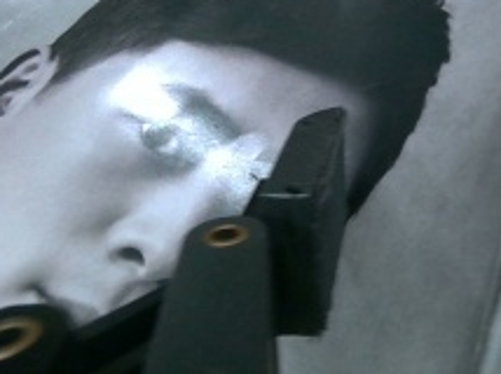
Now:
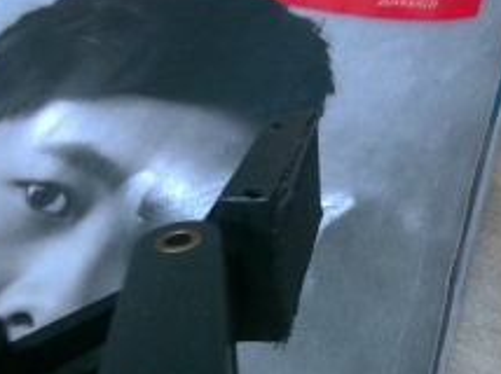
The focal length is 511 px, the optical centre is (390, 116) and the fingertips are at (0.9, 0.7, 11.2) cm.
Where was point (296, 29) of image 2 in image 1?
[419, 4]
